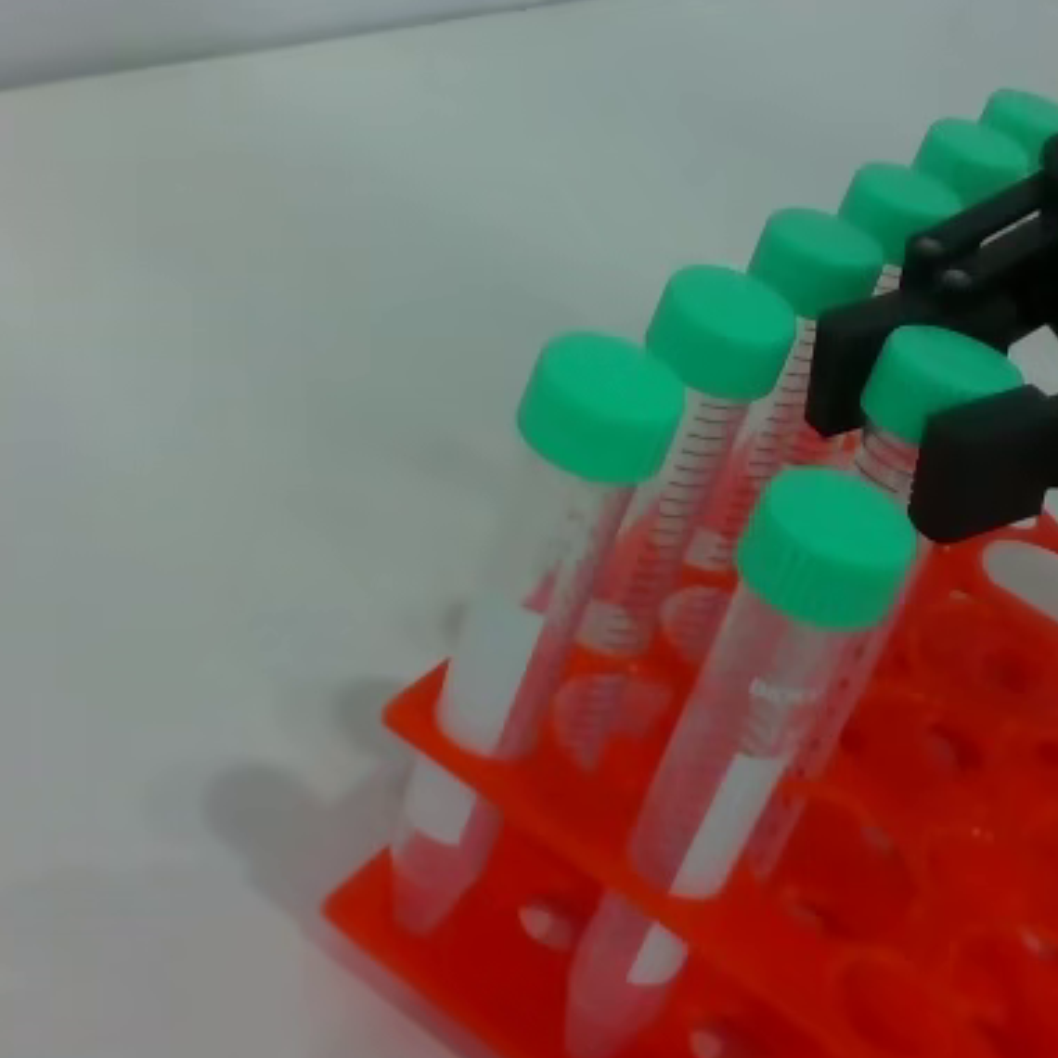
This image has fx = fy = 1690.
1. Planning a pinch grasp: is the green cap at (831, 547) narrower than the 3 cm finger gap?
yes
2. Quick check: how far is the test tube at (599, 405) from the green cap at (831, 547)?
3.4 cm
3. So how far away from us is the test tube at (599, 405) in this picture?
It's about 21.1 cm away.
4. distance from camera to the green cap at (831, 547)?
It's 20.2 cm away.
